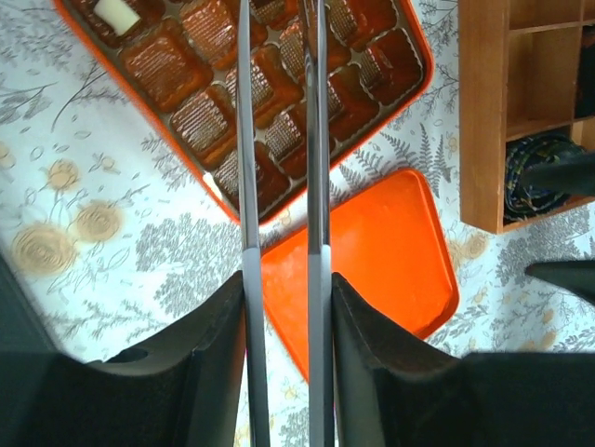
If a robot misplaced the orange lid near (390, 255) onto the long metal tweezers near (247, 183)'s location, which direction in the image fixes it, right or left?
Right.
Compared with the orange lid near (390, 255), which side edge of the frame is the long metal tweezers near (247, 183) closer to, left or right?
Left.
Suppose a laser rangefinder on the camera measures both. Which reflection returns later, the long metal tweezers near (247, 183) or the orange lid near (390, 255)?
The orange lid.
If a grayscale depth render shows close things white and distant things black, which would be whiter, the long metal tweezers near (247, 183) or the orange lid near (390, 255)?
The long metal tweezers.
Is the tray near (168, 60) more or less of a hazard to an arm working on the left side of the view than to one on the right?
More.
